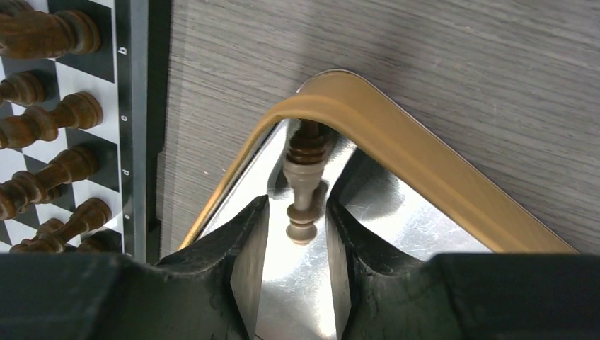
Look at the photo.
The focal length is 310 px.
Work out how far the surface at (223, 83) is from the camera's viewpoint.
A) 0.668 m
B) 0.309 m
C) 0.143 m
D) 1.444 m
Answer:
C
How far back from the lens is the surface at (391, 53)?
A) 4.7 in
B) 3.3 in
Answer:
A
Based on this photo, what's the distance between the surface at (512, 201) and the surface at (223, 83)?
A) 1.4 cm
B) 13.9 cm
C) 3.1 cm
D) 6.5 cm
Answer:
B
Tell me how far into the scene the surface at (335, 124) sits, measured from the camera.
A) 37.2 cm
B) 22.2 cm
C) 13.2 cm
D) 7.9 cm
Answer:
D
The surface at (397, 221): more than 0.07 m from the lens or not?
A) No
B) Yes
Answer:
B
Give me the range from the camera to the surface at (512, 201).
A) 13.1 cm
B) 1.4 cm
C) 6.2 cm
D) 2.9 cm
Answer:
A
